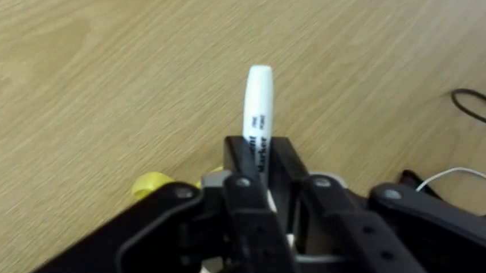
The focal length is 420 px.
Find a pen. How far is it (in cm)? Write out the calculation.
Position in the image: (259, 100)
Edges: (243, 118), (272, 119)
Span in the image = sqrt((272 - 243)^2 + (119 - 118)^2) = 29 px
Actual span ≈ 1.1 cm
Distance from the camera = focal length * actual span / span in the image = 420 * 1.1 / 29 = 15.9 cm
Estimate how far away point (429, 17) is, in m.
0.657
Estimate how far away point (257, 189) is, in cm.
12.4
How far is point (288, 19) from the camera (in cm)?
54.1
